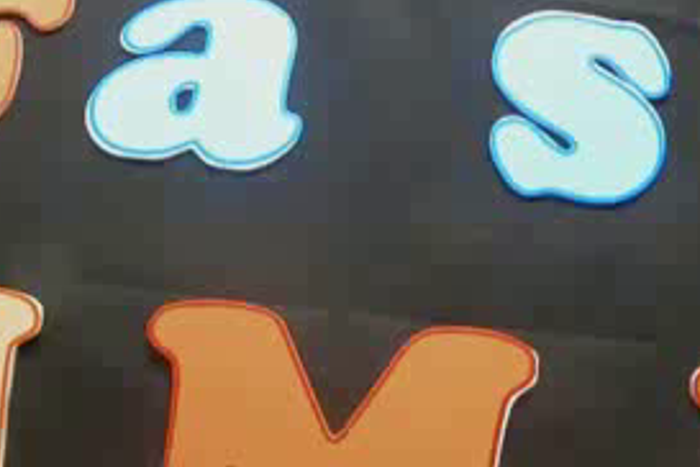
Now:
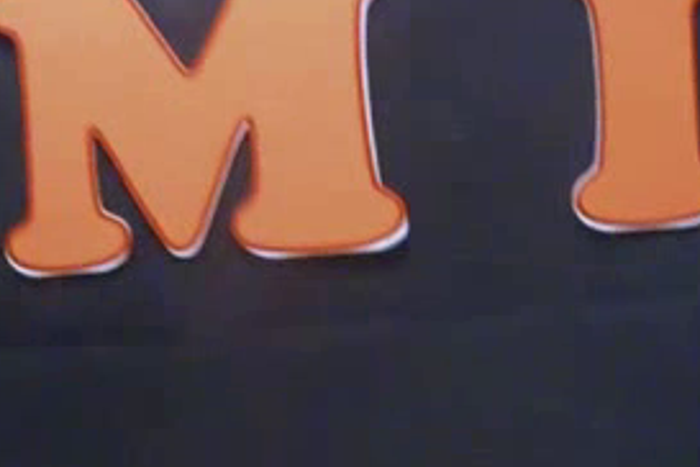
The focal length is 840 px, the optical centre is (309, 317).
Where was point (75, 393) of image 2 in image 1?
out of view
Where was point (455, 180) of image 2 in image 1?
out of view
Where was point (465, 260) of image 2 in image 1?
out of view
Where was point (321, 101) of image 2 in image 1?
out of view
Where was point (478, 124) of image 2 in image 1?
out of view
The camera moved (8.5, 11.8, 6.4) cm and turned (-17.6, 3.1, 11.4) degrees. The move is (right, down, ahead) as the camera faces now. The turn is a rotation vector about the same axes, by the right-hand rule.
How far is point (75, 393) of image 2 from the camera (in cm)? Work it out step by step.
Same point in image 1: out of view, so can't triangulate
Estimated depth ≈ 77.4 cm
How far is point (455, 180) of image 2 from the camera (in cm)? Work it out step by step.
Same point in image 1: out of view, so can't triangulate
Estimated depth ≈ 71.4 cm
